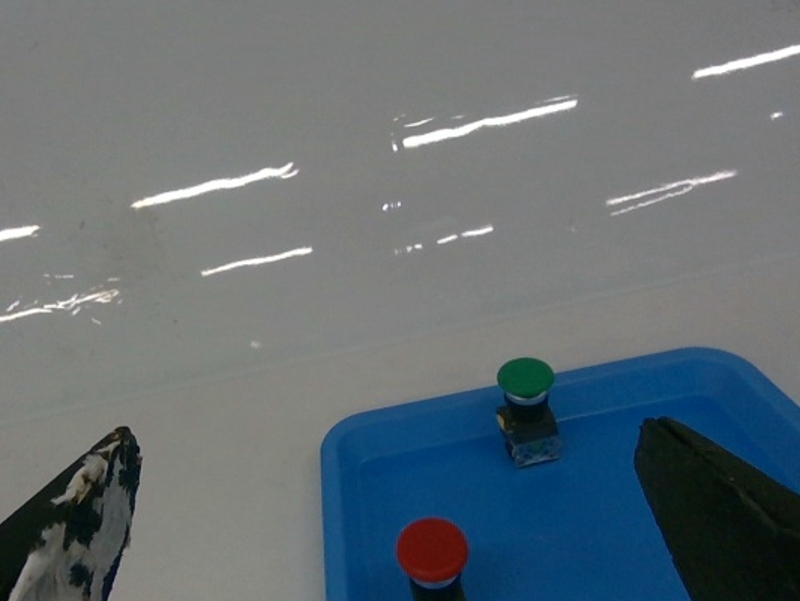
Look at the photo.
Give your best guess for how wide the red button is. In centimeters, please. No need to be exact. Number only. 4
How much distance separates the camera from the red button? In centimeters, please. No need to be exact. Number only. 31
